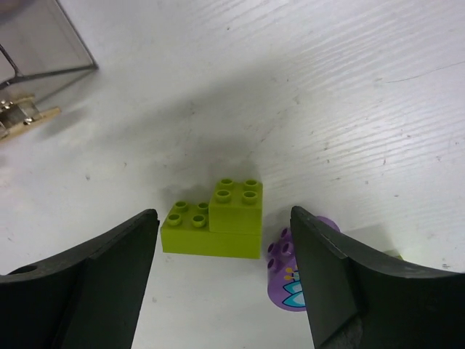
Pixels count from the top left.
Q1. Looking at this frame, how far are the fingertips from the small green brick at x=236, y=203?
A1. The fingertips are 2.2 centimeters from the small green brick at x=236, y=203.

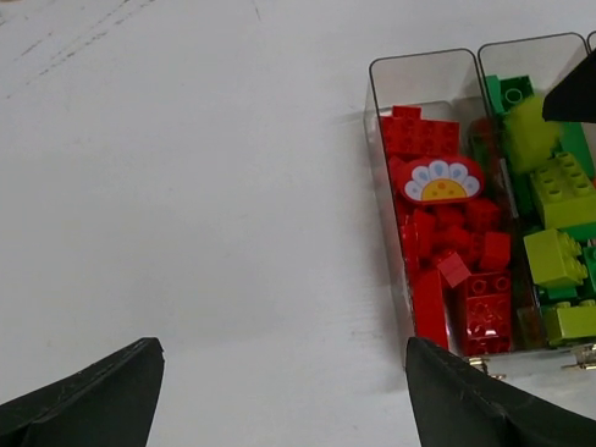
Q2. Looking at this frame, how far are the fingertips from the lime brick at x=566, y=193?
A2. The fingertips are 25.4 centimeters from the lime brick at x=566, y=193.

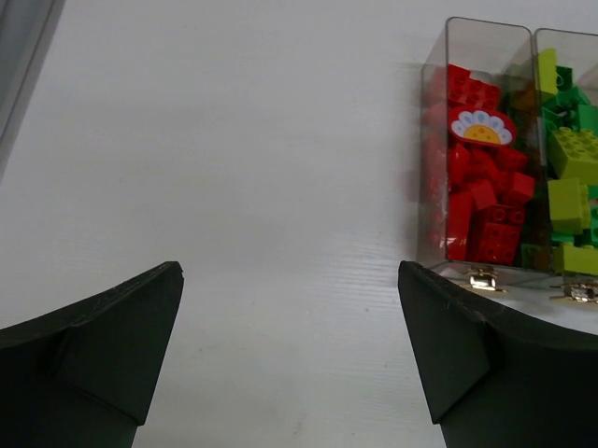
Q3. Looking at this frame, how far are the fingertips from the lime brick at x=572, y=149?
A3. The fingertips are 26.8 centimeters from the lime brick at x=572, y=149.

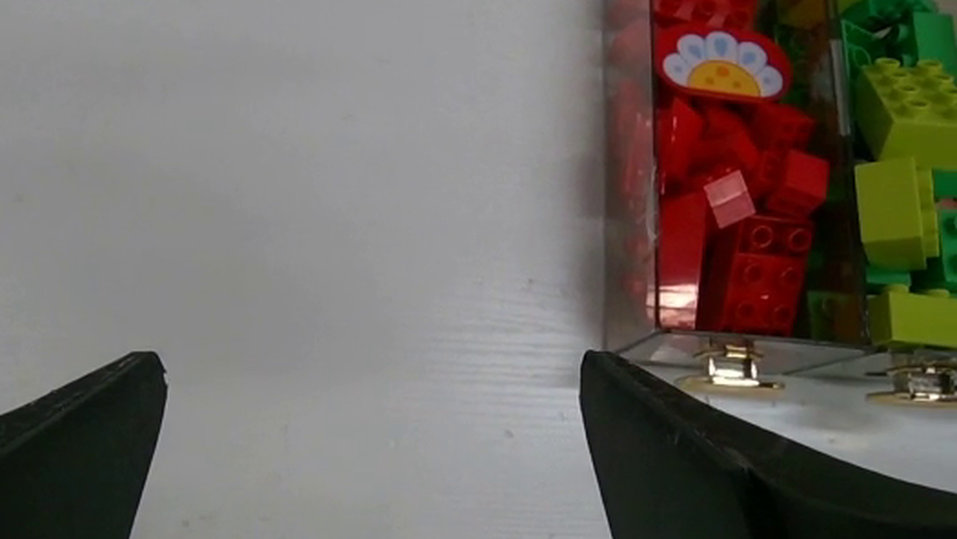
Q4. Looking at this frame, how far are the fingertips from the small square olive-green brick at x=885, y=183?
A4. The fingertips are 23.4 centimeters from the small square olive-green brick at x=885, y=183.

